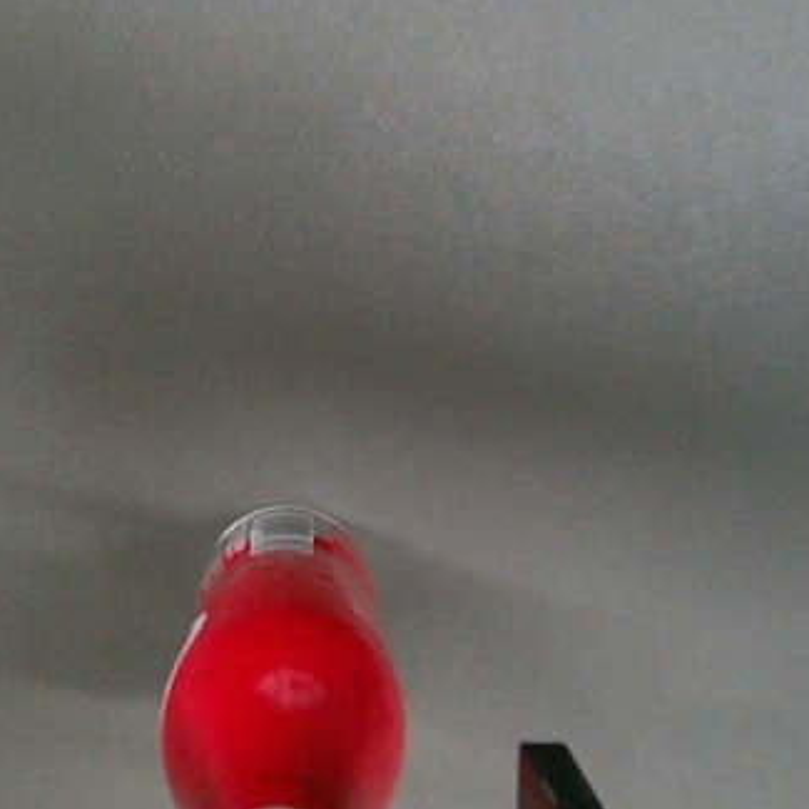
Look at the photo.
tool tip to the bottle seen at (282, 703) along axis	1.5 cm.
